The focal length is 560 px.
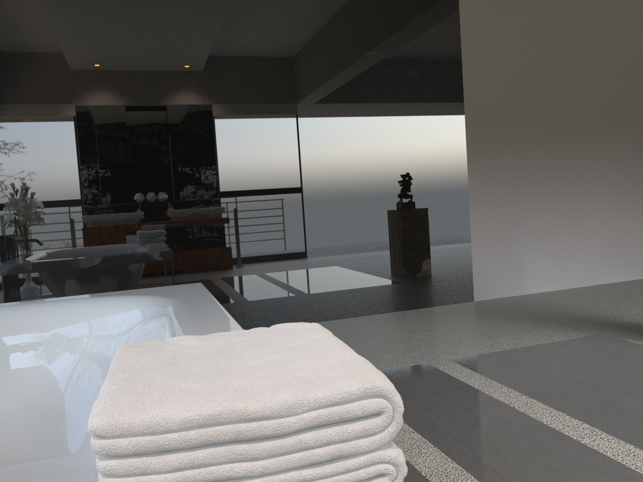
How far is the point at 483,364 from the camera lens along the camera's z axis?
2629 millimetres

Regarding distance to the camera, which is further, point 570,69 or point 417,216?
point 570,69

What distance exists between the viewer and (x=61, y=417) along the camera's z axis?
6.37ft

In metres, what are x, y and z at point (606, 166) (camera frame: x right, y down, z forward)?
(2.32, -0.56, 4.54)

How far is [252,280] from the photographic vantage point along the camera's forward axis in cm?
367

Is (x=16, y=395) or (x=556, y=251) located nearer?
(x=16, y=395)

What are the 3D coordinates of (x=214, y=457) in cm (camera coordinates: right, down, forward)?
(-10, 21, 52)

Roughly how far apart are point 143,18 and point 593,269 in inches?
151

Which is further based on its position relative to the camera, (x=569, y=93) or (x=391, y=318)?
(x=569, y=93)

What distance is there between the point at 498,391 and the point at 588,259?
106 inches

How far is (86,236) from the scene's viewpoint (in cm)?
334

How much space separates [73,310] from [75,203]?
1420mm

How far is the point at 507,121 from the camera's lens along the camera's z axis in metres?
4.23

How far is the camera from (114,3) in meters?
3.35

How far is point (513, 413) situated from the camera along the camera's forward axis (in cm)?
203

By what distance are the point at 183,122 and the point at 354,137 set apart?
1.15 metres

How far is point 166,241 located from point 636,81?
156 inches

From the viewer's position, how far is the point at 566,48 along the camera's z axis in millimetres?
4374

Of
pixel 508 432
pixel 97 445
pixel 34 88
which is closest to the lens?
pixel 97 445

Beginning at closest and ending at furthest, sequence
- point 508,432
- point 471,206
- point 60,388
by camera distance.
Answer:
1. point 508,432
2. point 60,388
3. point 471,206

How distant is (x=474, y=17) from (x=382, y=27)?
76 centimetres

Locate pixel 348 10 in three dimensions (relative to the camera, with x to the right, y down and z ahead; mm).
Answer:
(187, -1535, 3807)

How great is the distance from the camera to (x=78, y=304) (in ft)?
6.94
